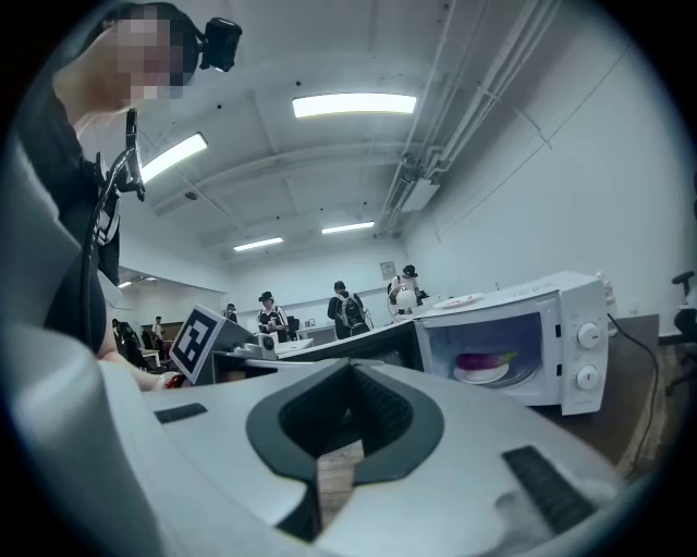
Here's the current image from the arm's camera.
**Question:** How far does the spot at (326,263) sit from the eggplant seen at (486,360) (centimetres)?
**Answer:** 445cm

**Question:** depth of the spot at (328,265) relative to the spot at (444,250), how much more
Answer in centimetres.
**Answer:** 142cm

**Question:** The spot at (326,263) is further than the spot at (276,185) by how much (centimetres)?
**Answer:** 202cm

**Question:** Assess if the eggplant seen at (486,360) is at a larger distance from the camera than the spot at (379,226).
**Answer:** no

**Question:** Looking at this photo, would you say the spot at (427,180) is nearer to the camera than the spot at (354,247)?
**Answer:** yes

**Question:** In the actual world, the spot at (328,265) is how far from the spot at (444,250) (centimetres)?
**Answer:** 299cm

